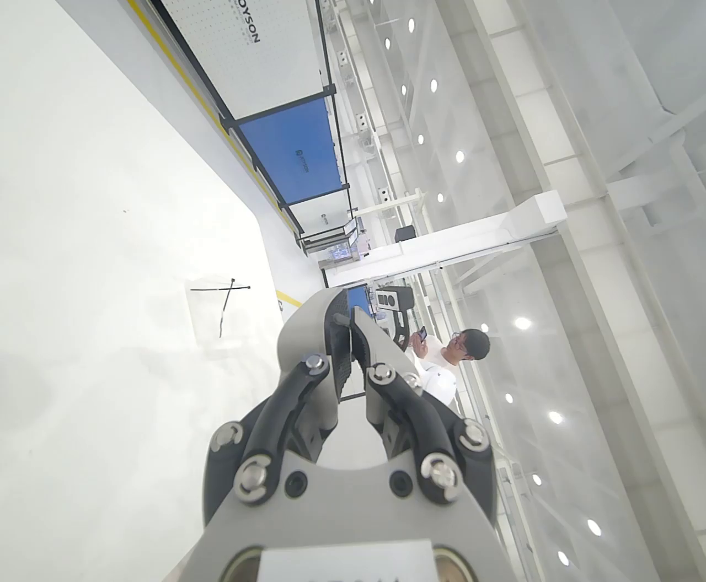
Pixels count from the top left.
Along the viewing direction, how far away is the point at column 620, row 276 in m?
approximately 2.2 meters

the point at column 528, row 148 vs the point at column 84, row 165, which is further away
the point at column 528, row 148

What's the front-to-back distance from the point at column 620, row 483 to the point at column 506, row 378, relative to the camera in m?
approximately 1.5 meters

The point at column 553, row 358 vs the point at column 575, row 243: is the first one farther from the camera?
yes

